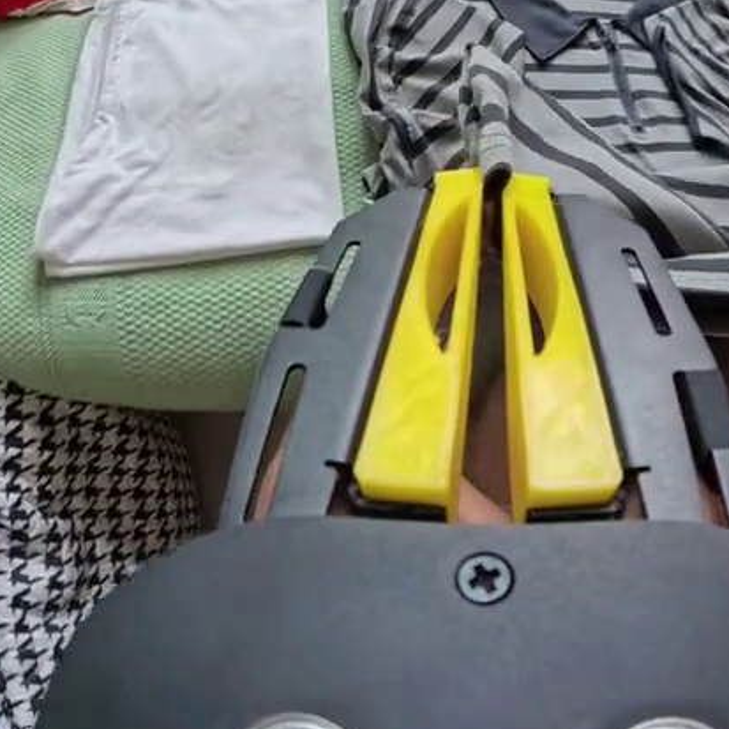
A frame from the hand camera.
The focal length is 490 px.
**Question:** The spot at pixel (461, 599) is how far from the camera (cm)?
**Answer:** It's about 5.7 centimetres away.

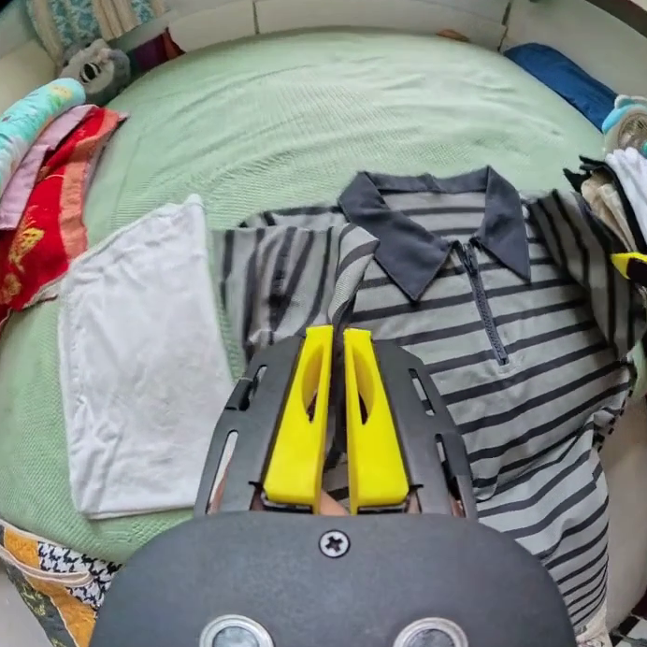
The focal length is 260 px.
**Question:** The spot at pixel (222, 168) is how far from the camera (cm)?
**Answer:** It's about 34.9 centimetres away.

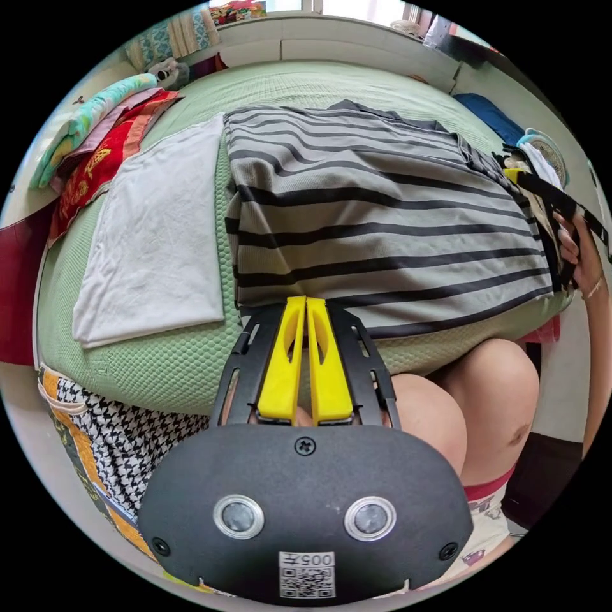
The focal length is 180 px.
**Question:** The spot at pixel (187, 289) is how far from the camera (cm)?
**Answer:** It's about 15.4 centimetres away.

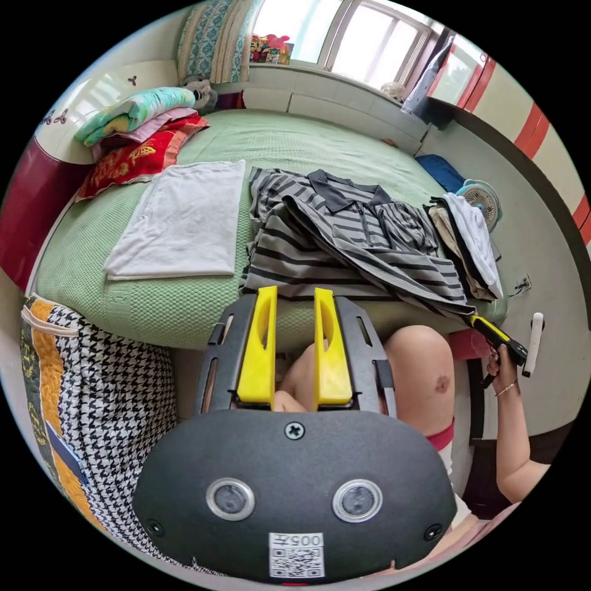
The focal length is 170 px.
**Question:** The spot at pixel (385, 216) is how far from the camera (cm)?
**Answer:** It's about 40.8 centimetres away.

